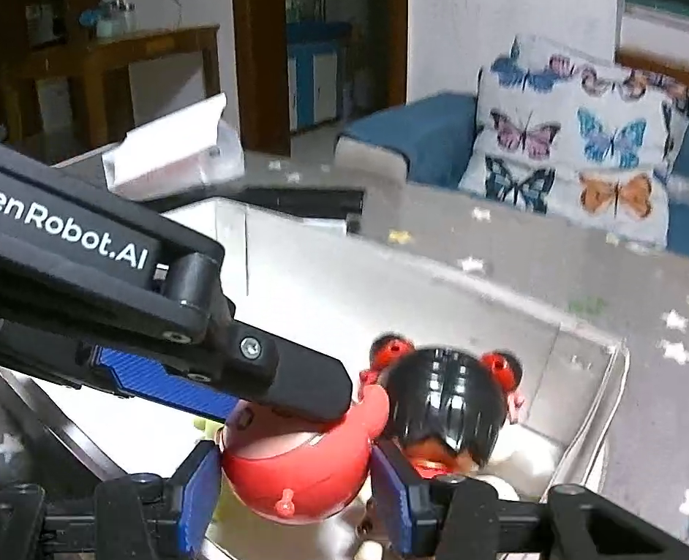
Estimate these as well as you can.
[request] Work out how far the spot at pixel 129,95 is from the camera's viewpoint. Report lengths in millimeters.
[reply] 2771 millimeters
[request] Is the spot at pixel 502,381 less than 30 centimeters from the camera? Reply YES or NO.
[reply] YES
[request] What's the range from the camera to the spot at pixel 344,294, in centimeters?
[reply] 32.3 centimeters
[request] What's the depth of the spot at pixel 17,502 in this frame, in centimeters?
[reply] 7.1 centimeters
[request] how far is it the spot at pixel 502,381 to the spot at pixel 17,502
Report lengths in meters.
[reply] 0.183 meters
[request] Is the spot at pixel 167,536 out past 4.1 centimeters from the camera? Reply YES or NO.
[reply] YES
